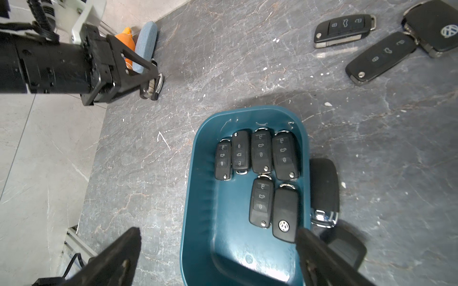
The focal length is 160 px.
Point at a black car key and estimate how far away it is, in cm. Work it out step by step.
Position in the image: (387, 53)
Endpoints: (374, 45), (389, 68)
Size in pixels = √((389 − 374)² + (68 − 45)²) = 27 px
Physical size ≈ 3.4 cm
Depth = focal length × physical size ÷ size in pixels = 160 × 3.4 ÷ 27 = 20.1 cm
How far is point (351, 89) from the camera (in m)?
0.221
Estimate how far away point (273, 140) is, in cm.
24.5
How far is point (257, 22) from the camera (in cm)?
32.4
